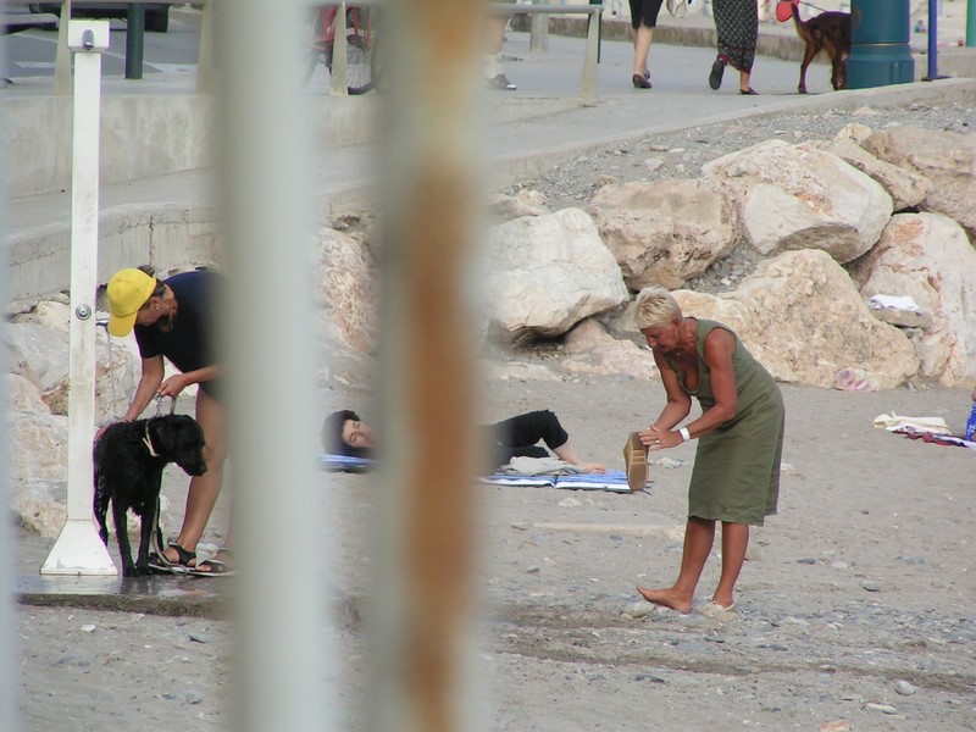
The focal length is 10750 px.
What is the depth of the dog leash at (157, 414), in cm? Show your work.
Edge pixels: (169, 396), (150, 454)
Physical span ≈ 24.8 cm
Span in the image = √((169 - 150)² + (454 - 396)²) = 61 px
Distance = focal length × physical span / span in the image = 10750 × 24.8 / 61 = 4370.5 cm
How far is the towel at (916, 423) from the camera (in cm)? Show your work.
Edge pixels: (872, 421), (947, 425)
Physical span ≈ 35.8 cm
Span in the image = √((947 - 872)² + (425 - 421)²) = 75 px
Distance = focal length × physical span / span in the image = 10750 × 35.8 / 75 = 5131.3 cm
